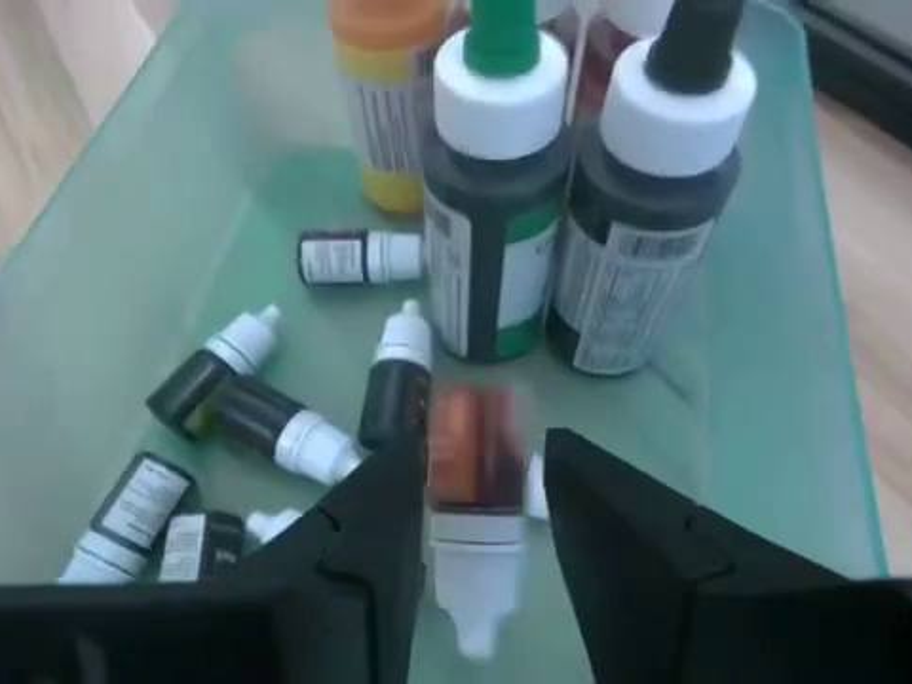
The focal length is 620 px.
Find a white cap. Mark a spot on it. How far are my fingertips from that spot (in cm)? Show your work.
Where the fingertips would meet: pixel (484, 451), depth ≈ 10.9 cm
White cap: pixel (496, 113), depth ≈ 12.0 cm
Ahead = object depth - fingertip depth = 12.0 - 10.9 = 1.1 cm
Right of the fingertips ≈ 0.4 cm
Down from the fingertips ≈ -6.4 cm
Total distance = sqrt(ahead^2 + right^2 + down^2) = sqrt(1.1^2 + 0.4^2 + (-6.4)^2) = 6.5 cm
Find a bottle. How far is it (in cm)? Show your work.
Location: (658, 160)
Edges: (580, 148), (718, 212)
Size in the image = sqrt((718 - 580)^2 + (212 - 148)^2) = 152 px
Actual size ≈ 3.2 cm
Depth = focal length * actual size / size in the image = 620 * 3.2 / 152 = 13.1 cm
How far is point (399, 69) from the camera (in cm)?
17.7
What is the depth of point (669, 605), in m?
0.062
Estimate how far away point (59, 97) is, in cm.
28.4
